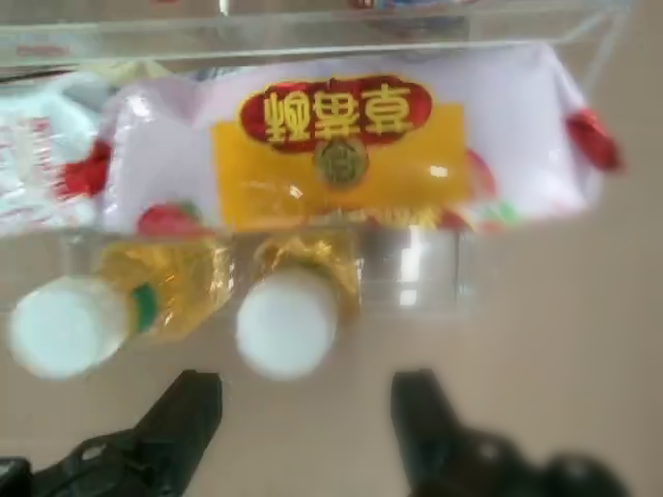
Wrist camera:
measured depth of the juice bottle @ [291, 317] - 154 mm
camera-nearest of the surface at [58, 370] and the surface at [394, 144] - the surface at [394, 144]
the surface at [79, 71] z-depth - 153 mm
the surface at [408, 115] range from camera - 126 mm
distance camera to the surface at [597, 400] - 317 mm
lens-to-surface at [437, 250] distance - 306 mm
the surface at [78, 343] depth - 165 mm
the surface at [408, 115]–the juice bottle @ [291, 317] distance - 84 mm
